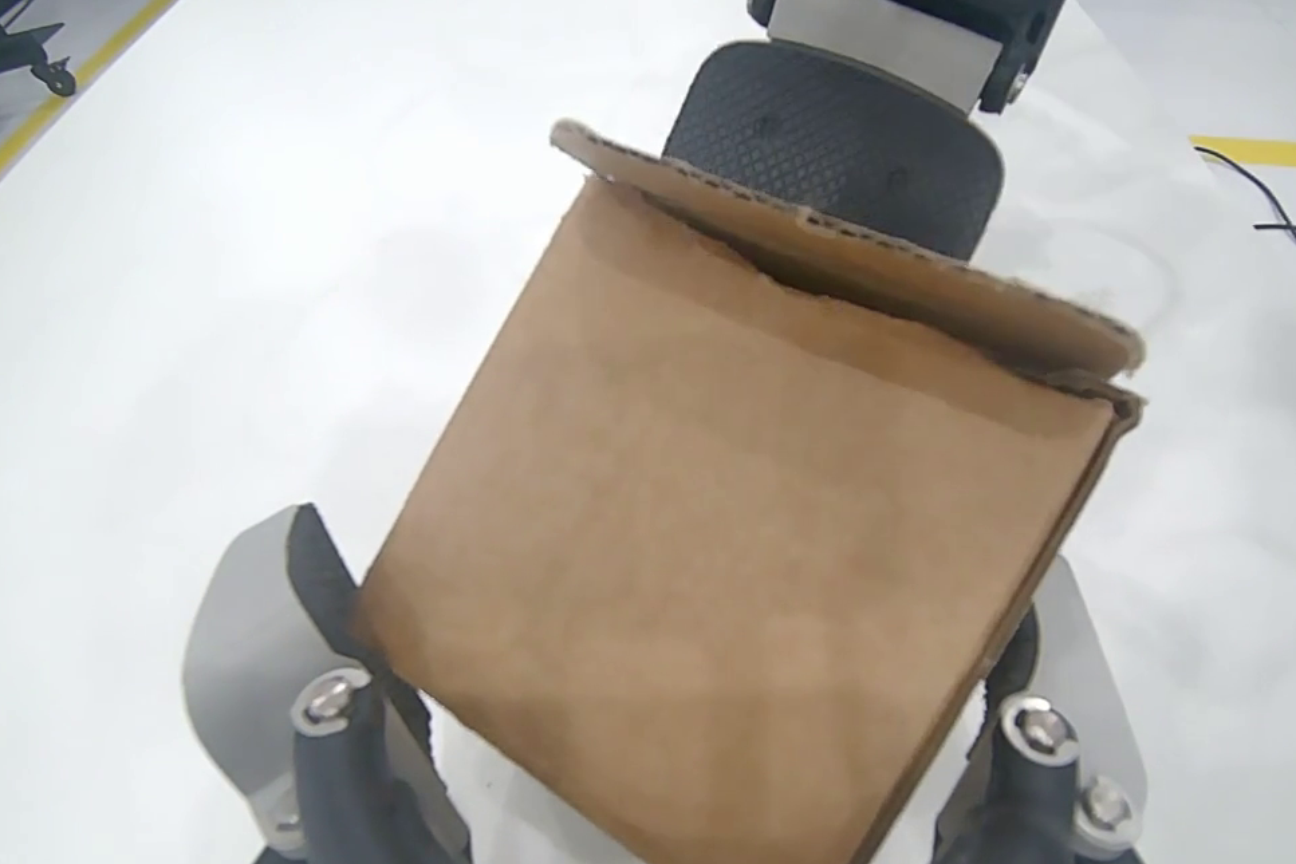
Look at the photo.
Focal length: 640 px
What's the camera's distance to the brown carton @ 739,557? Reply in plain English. The distance between the lens and the brown carton @ 739,557 is 8.9 cm.
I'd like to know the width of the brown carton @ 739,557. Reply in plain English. The width across the brown carton @ 739,557 works out to 8.4 cm.
